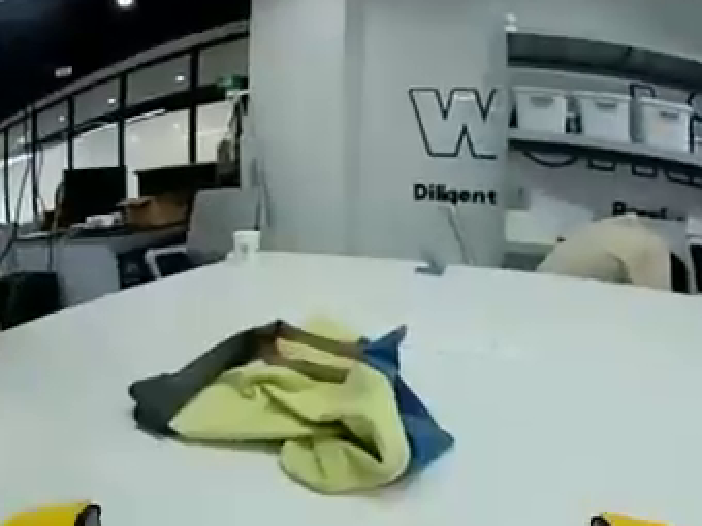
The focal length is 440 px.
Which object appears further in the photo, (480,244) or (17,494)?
(480,244)

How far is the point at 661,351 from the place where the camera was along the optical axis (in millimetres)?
507

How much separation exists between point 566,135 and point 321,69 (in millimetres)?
1493

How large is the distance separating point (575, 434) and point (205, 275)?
2.716 ft

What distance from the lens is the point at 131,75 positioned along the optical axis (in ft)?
12.298

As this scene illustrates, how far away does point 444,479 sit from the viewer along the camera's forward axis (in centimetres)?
27.2

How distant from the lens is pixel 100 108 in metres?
3.934

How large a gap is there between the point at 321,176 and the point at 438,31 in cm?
124.6

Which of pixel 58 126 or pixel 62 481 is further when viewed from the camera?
pixel 58 126

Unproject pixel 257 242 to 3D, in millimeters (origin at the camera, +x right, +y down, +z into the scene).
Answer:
(-232, -54, 1073)

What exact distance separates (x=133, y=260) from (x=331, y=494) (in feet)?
7.212

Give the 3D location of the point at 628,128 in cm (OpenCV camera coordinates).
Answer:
(137.0, -70.7, 178.5)

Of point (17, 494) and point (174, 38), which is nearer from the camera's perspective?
point (17, 494)

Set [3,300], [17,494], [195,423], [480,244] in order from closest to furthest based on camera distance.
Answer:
[17,494], [195,423], [3,300], [480,244]

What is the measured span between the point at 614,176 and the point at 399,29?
1.631 metres

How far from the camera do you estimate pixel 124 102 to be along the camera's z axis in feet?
12.516

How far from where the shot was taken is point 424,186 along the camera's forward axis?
2723 millimetres

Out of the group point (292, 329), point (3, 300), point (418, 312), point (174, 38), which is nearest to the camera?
point (292, 329)

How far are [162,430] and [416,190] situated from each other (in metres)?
2.561

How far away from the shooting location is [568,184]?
7.813 feet

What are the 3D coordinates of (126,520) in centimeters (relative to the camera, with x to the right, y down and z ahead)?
(-14.0, 15.7, 21.1)

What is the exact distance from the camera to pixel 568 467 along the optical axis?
275 mm

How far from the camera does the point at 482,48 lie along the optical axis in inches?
96.75
